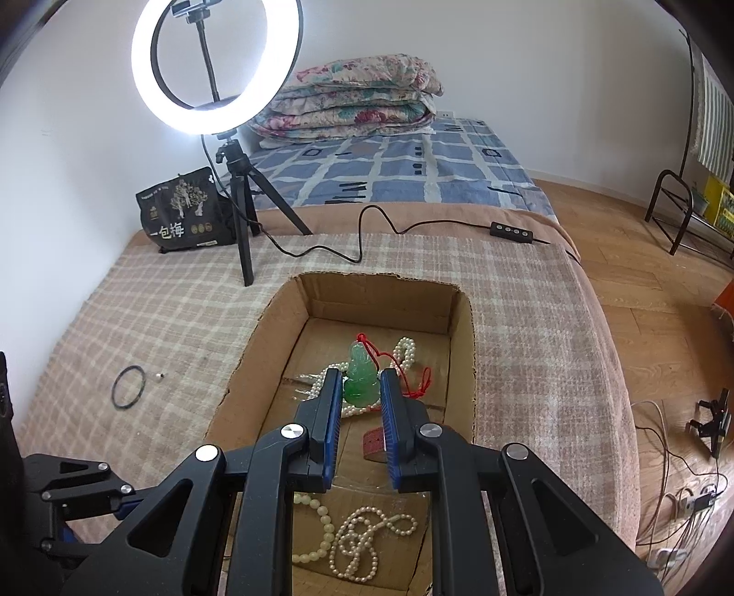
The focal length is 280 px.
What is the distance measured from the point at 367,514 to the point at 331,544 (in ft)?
0.120

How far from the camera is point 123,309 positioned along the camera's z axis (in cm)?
38.2

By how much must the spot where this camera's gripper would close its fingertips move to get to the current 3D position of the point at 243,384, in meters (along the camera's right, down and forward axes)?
(-0.095, 0.028, 0.078)

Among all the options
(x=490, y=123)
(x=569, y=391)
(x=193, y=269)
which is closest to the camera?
(x=569, y=391)

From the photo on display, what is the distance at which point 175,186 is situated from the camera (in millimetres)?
394

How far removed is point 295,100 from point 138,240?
0.731m

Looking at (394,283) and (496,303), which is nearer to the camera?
(394,283)

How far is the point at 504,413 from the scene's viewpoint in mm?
207

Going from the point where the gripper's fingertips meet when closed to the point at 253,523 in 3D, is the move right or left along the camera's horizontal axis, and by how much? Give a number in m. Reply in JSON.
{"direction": "left", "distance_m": 0.024}

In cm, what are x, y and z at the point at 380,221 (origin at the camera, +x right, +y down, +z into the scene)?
(3.0, -13.2, 43.6)

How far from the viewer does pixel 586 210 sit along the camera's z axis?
100.7 cm

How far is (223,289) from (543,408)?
420 millimetres

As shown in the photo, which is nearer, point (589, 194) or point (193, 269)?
point (193, 269)

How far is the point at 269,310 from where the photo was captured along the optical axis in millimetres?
242

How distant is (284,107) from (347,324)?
38.38 inches

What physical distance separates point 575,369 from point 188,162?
1.057 meters

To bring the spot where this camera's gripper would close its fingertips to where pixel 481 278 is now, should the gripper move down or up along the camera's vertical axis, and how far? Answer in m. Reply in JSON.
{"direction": "up", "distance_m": 0.068}

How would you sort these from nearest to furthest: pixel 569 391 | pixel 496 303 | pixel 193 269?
1. pixel 569 391
2. pixel 496 303
3. pixel 193 269

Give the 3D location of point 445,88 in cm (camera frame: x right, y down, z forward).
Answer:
(41.6, -106.3, 103.9)

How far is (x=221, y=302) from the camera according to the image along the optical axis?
1.168 feet

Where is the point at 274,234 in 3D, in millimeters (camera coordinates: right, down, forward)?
(-147, -119, 456)

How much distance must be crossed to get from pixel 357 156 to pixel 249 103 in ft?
1.851

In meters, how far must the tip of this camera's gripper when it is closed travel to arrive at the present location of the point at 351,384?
0.007

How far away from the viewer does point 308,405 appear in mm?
93

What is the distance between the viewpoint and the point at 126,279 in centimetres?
45.1

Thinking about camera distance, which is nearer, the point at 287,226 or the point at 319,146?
the point at 287,226

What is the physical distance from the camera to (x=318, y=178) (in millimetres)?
656
